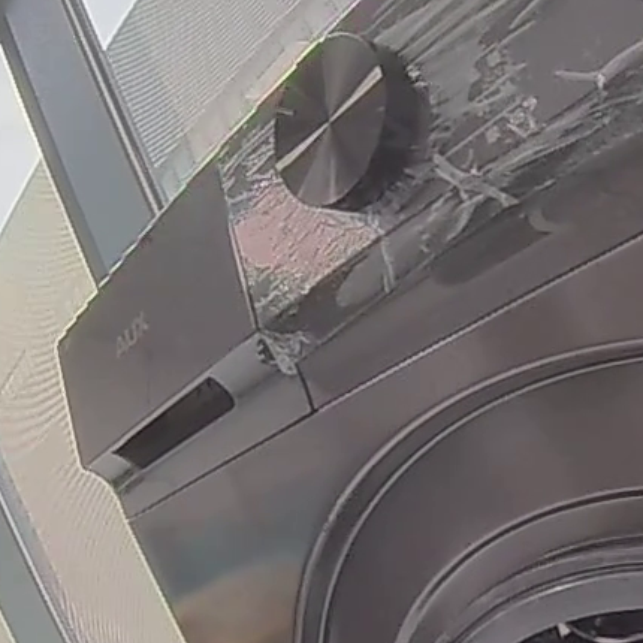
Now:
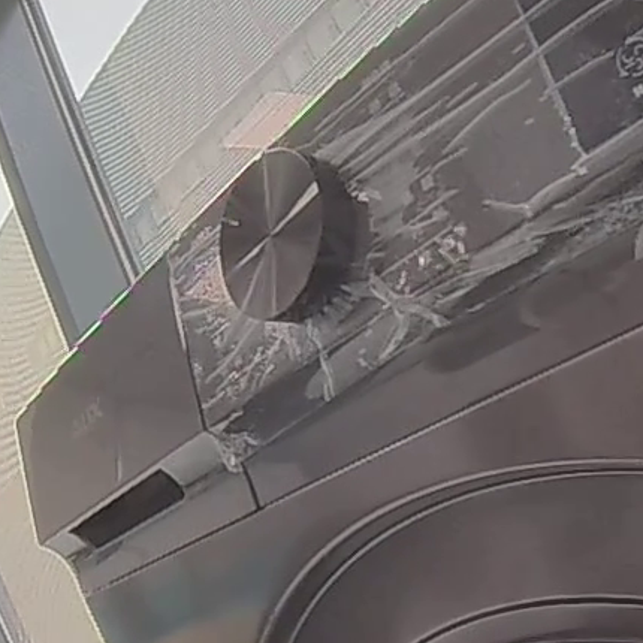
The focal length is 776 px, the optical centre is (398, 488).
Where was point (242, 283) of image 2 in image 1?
[299, 173]
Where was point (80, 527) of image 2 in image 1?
[124, 446]
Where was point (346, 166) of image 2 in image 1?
[406, 50]
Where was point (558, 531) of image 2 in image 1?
[629, 416]
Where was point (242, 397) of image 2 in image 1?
[297, 292]
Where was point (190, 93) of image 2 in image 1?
[218, 35]
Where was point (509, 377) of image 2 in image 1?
[579, 255]
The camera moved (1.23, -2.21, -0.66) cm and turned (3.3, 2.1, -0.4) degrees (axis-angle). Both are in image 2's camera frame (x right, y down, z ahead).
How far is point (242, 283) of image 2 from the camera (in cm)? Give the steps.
Same point in image 1: (299, 173)
Lens distortion: too large to triangulate
Estimated depth ≈ 27.1 cm
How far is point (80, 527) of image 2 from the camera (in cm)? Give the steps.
Same point in image 1: (124, 446)
Lens distortion: too large to triangulate
Estimated depth ≈ 42.6 cm
